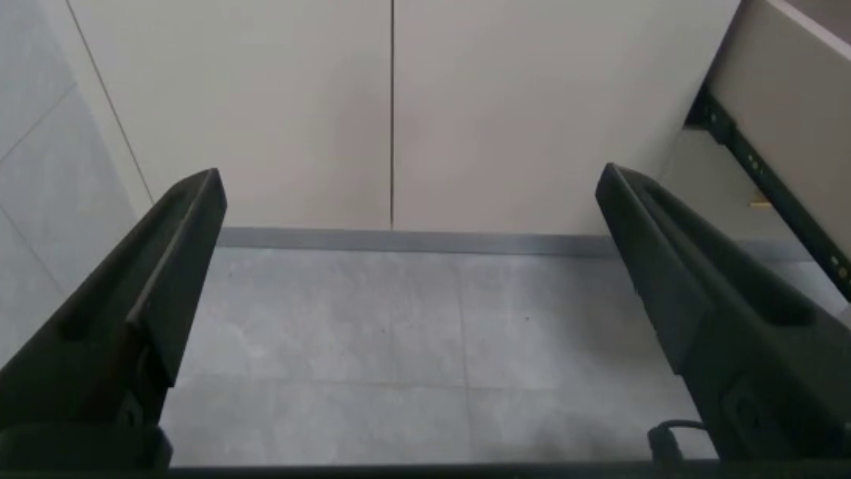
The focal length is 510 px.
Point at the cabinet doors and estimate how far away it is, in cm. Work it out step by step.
Position in the image: (504, 75)
Opposite edges: (394, 76), (703, 76)
Span in pixels = 703 − 394 = 309 px
Real span ≈ 42.0 cm
Depth = focal length × real span ÷ span in pixels = 510 × 42.0 ÷ 309 = 69.3 cm
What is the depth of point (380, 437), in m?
0.755
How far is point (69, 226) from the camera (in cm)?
71.0
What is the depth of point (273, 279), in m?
0.983
